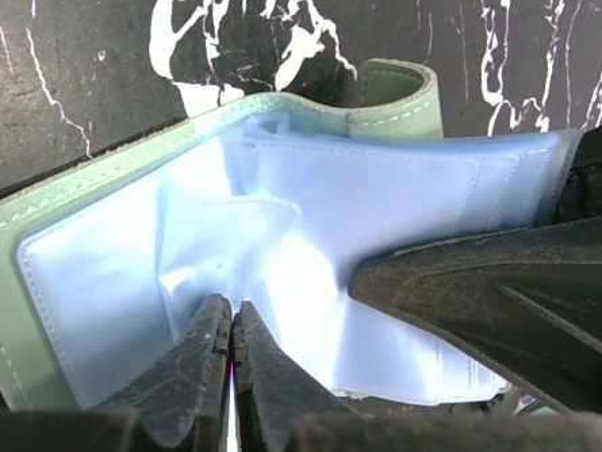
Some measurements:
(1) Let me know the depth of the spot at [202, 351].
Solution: Roughly 4.0 inches from the viewpoint.
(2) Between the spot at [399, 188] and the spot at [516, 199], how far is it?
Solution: Estimated: 1.0 inches.
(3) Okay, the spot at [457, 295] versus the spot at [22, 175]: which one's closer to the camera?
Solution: The spot at [22, 175], I think.
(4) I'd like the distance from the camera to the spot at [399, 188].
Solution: Depth: 5.4 inches.
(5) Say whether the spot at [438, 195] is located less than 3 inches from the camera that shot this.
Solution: No.
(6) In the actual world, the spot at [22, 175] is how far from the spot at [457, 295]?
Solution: Approximately 4.2 inches.
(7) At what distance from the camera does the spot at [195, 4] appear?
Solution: 4.7 inches from the camera.
